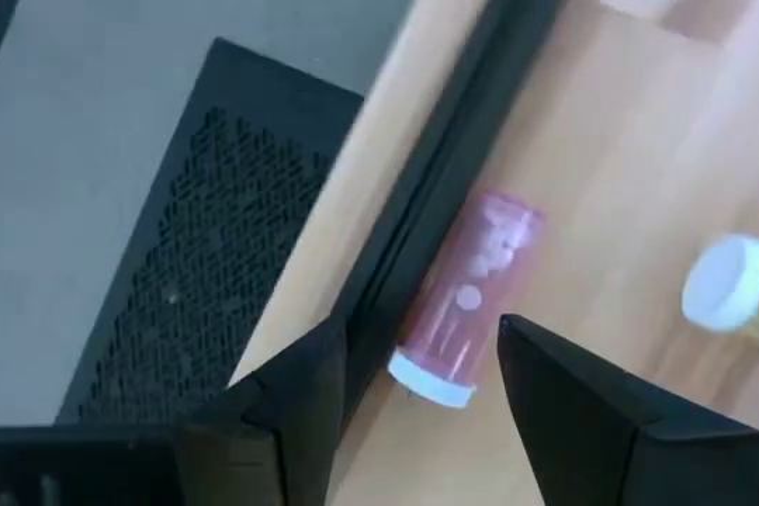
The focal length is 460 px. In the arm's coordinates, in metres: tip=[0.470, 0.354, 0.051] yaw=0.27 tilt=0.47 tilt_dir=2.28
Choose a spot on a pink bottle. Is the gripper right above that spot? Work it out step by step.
Pink bottle: pixel (442, 350)
Spot straight below the gripper: (438, 323)
Error right in the image ≈ 0.001 m
Error up in the image ≈ -0.010 m
Image right, in the arm's axes = (cos(yaw), sin(yaw)) = (cos(0.27), sin(0.27)) = (0.964, 0.267)
Image up, in the arm's axes = (-sin(yaw), cos(yaw)) = (-0.267, 0.964)
Move = error right × image right + error up × image up = 0.001 × (0.964, 0.267) + (-0.010) × (-0.267, 0.964) = (0.004, -0.009) m
Goal = tip + move = (0.470, 0.354) + (0.004, -0.009) = (0.474, 0.345) m
Distance to move = √(0.004² + (-0.009)²) = 0.010 m
Lined up (within 0.02 m)? 0.010 < 0.02, so yes
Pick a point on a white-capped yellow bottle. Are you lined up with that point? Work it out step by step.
White-capped yellow bottle: pixel (751, 297)
Spot straight below the gripper: (438, 323)
Error right in the image ≈ 0.083 m
Error up in the image ≈ 0.008 m
Image right, in the arm's axes = (cos(yaw), sin(yaw)) = (cos(0.27), sin(0.27)) = (0.964, 0.267)
Image up, in the arm's axes = (-sin(yaw), cos(yaw)) = (-0.267, 0.964)
Move = error right × image right + error up × image up = 0.083 × (0.964, 0.267) + 0.008 × (-0.267, 0.964) = (0.078, 0.030) m
Goal = tip + move = (0.470, 0.354) + (0.078, 0.030) = (0.548, 0.384) m
Distance to move = √(0.078² + 0.030²) = 0.084 m
Lined up (within 0.02 m)? 0.084 ≥ 0.02, so no
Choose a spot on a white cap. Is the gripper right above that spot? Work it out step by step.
White cap: pixel (732, 271)
Spot straight below the gripper: (438, 323)
Error right in the image ≈ 0.080 m
Error up in the image ≈ 0.015 m
Image right, in the arm's axes = (cos(yaw), sin(yaw)) = (cos(0.27), sin(0.27)) = (0.964, 0.267)
Image up, in the arm's axes = (-sin(yaw), cos(yaw)) = (-0.267, 0.964)
Move = error right × image right + error up × image up = 0.080 × (0.964, 0.267) + 0.015 × (-0.267, 0.964) = (0.073, 0.036) m
Goal = tip + move = (0.470, 0.354) + (0.073, 0.036) = (0.543, 0.390) m
Distance to move = √(0.073² + 0.036²) = 0.081 m
Lined up (within 0.02 m)? 0.081 ≥ 0.02, so no
